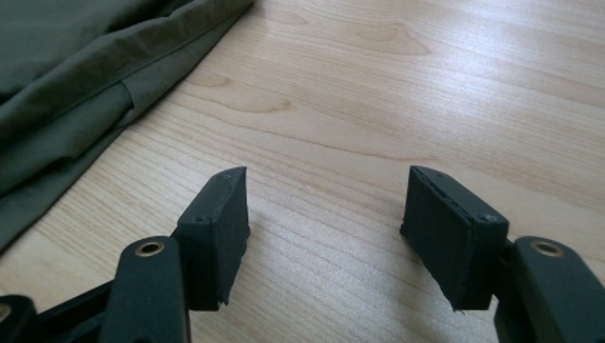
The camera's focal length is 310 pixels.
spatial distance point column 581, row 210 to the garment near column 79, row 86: 0.200 m
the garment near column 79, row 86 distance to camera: 0.132 m
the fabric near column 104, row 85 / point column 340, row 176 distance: 0.112 m
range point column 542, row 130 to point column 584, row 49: 0.061 m
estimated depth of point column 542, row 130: 0.125 m
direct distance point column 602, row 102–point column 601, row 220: 0.059 m
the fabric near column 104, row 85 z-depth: 0.138 m
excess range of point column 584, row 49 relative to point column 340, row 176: 0.030 m
